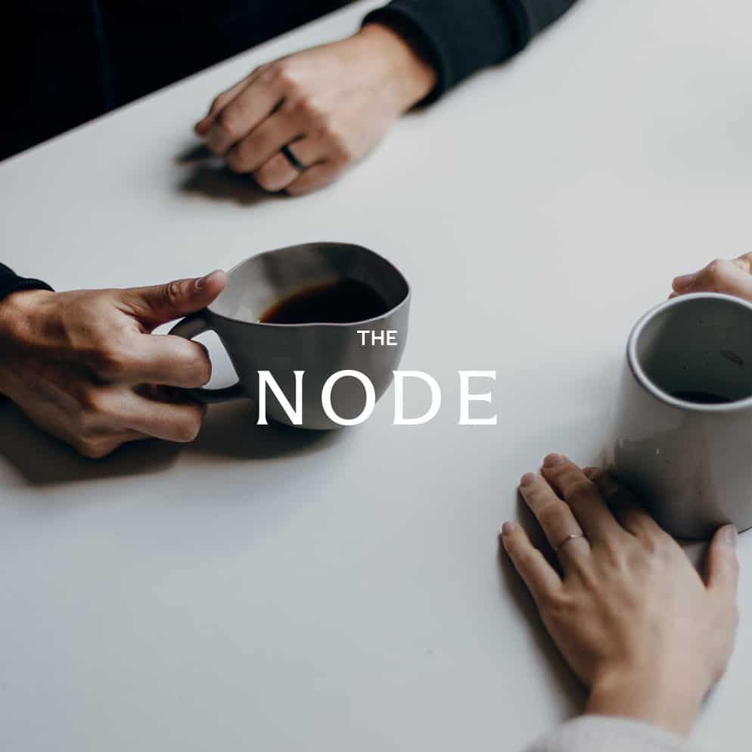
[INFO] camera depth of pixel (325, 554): 24.6 in.
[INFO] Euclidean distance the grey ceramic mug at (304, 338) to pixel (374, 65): 12.9 in.
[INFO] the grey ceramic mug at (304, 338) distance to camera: 24.1 in.
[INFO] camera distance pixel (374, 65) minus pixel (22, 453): 7.4 in.
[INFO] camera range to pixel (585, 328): 28.4 in.
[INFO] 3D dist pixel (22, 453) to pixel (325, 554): 7.2 in.
